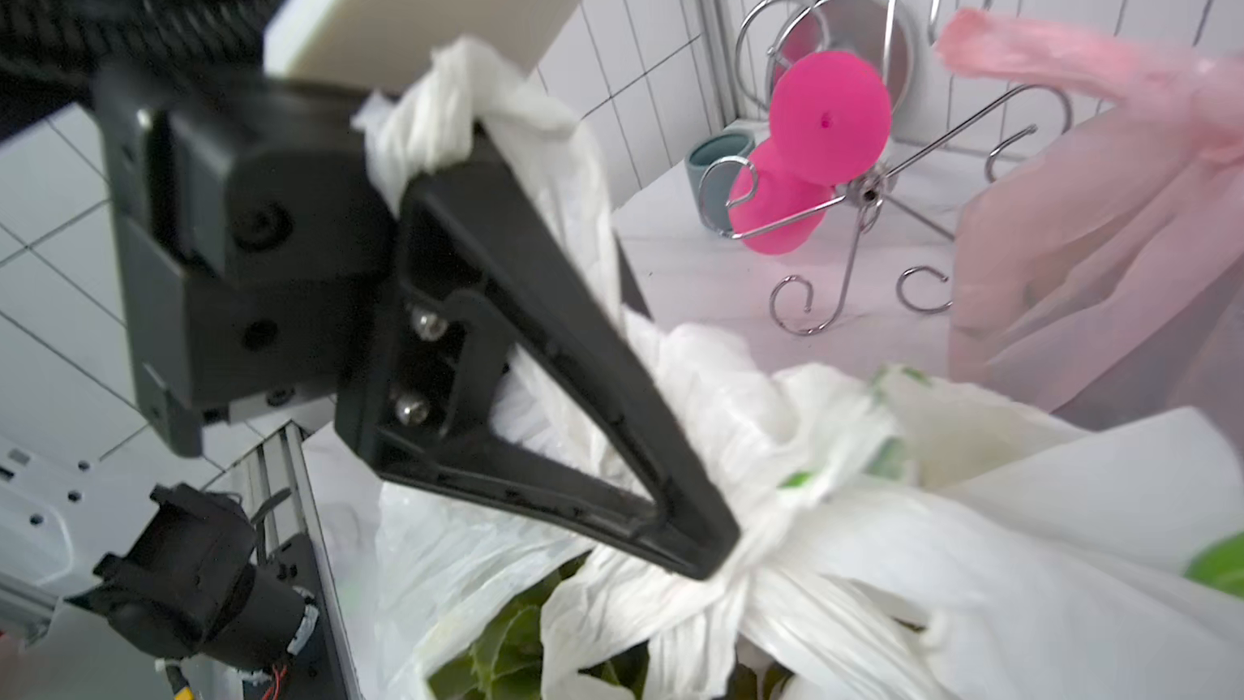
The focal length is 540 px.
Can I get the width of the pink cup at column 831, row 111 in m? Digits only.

0.075

